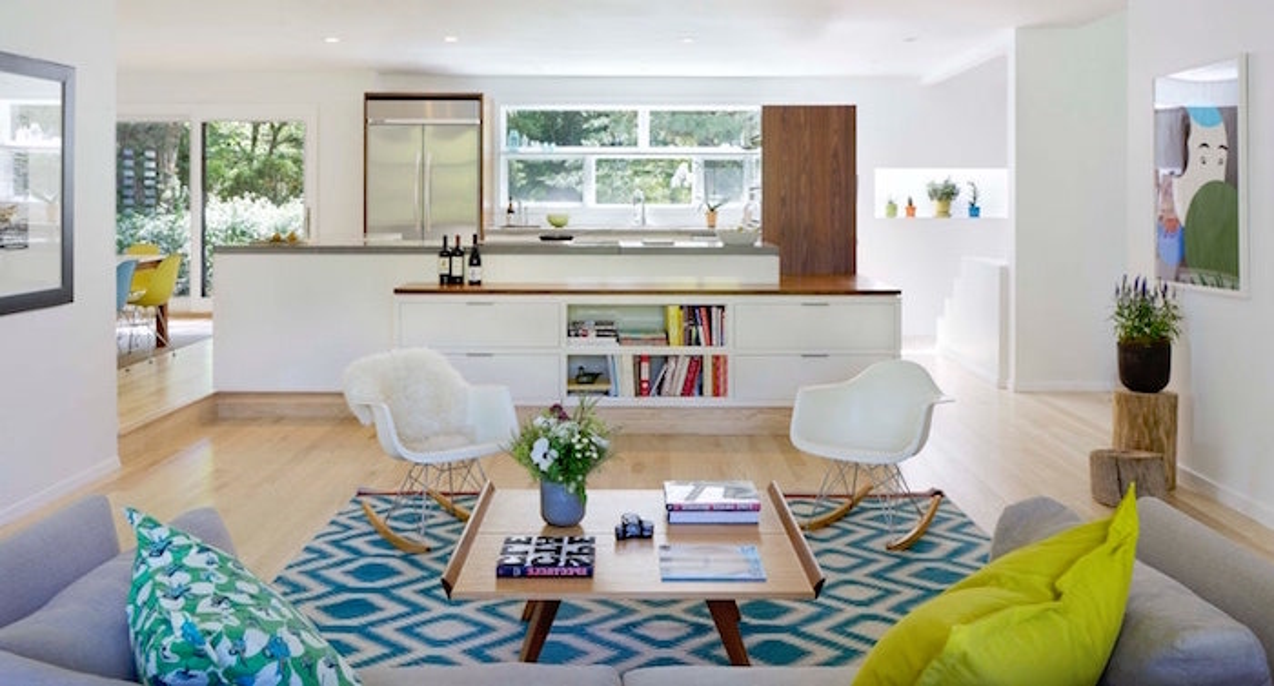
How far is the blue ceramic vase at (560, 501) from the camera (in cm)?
387.3
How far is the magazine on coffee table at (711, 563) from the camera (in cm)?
347.1
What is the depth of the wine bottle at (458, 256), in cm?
764.1
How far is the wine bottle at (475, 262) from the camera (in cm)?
739.8
